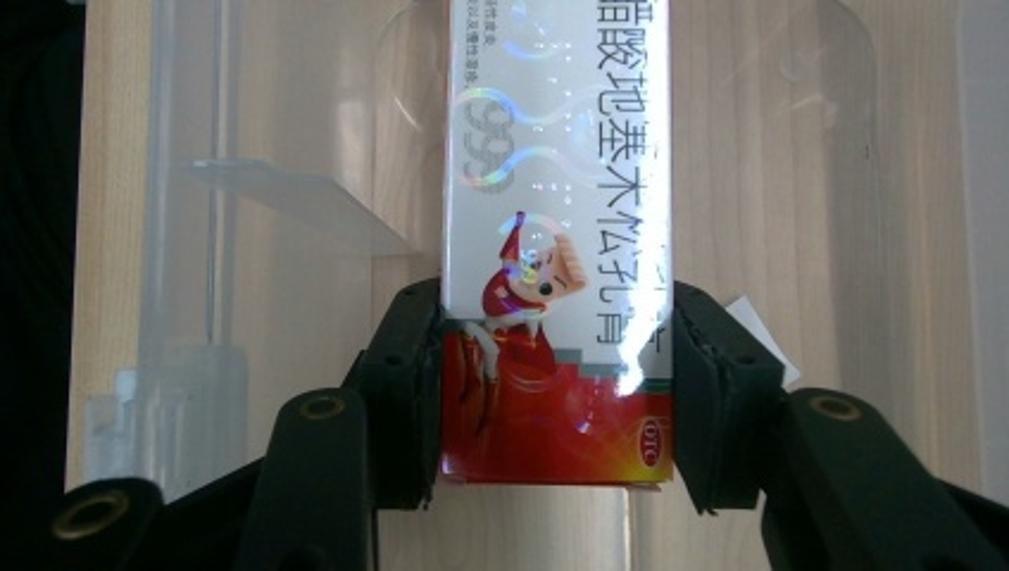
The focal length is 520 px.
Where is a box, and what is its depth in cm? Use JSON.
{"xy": [558, 160], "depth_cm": 9.1}
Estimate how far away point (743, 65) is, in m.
0.18
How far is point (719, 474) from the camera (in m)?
0.07
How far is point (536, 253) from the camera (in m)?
0.09
